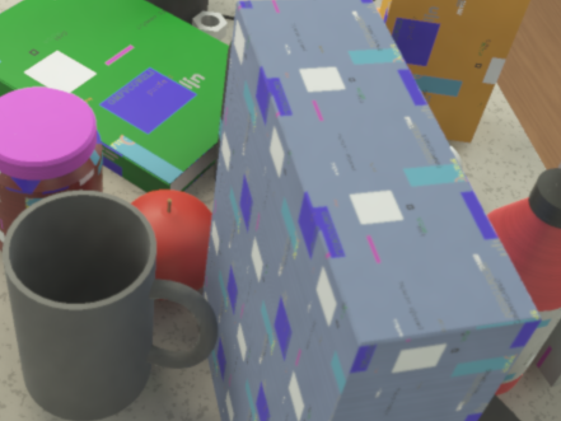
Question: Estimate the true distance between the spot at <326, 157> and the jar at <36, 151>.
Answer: 23.6 cm

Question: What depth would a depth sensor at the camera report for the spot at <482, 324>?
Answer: 25.5 cm

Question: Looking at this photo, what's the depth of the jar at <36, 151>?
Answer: 47.1 cm

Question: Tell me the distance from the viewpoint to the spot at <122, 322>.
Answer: 41.5 cm

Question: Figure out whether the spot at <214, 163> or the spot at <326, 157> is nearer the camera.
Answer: the spot at <326, 157>

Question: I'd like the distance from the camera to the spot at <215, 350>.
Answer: 48.0 cm

